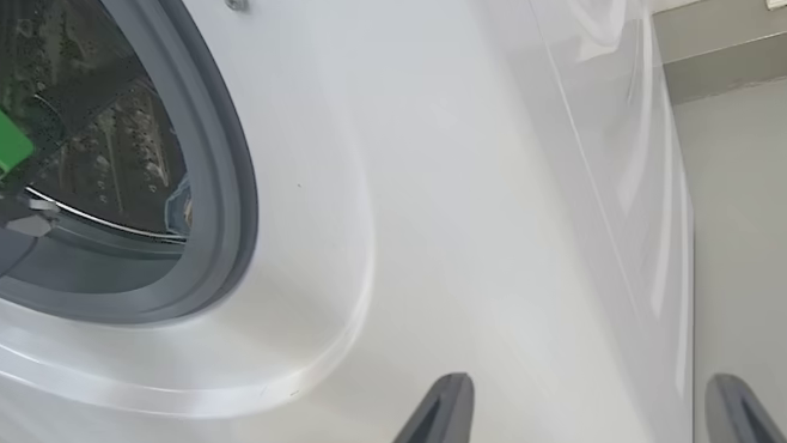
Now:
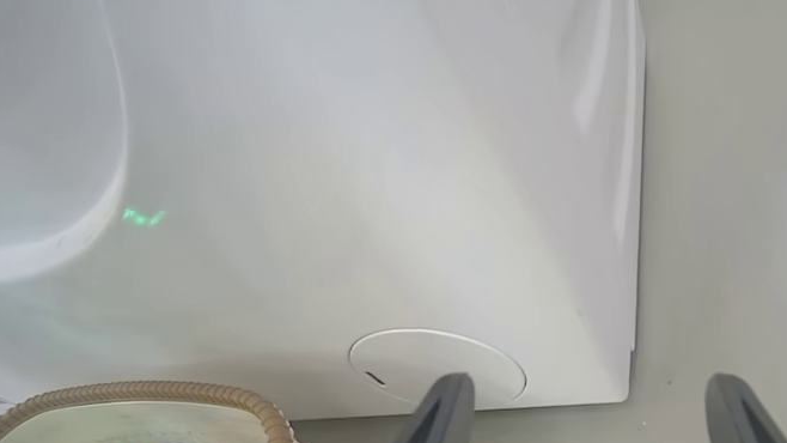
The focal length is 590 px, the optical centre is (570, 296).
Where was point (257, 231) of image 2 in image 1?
[413, 363]
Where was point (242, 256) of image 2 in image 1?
[396, 383]
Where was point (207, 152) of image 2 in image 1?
[387, 303]
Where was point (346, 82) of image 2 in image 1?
[501, 253]
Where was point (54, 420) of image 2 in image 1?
out of view
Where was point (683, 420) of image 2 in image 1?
out of view
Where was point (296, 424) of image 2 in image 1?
out of view
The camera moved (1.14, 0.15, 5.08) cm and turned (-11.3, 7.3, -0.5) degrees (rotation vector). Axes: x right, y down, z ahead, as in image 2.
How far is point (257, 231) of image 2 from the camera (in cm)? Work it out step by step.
Same point in image 1: (413, 363)
Lens distortion: small
With the camera's turn undone = (413, 363) rotated by (11.3, -7.3, 0.5) degrees = (329, 245)
Disparity in x = 329 - 257 = 72 px
Pixels from centre = 329 - 570 = -241 px
Depth = (focal length × move right - pixels from centre × move ahead) / disparity = (590 × 1.14 - (-241) × 5.08) / 72 = (672.6 - (-1224.28)) / 72 = 1896.88 / 72 = 26.3 cm
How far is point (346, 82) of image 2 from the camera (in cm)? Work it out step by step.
Same point in image 1: (501, 253)
Lens distortion: small
With the camera's turn undone = (501, 253) rotated by (11.3, -7.3, 0.5) degrees = (420, 129)
Disparity in x = 420 - 346 = 74 px
Pixels from centre = 420 - 570 = -150 px
Depth = (focal length × move right - pixels from centre × move ahead) / disparity = (590 × 1.14 - (-150) × 5.08) / 74 = (672.6 - (-762)) / 74 = 1434.6 / 74 = 19.4 cm
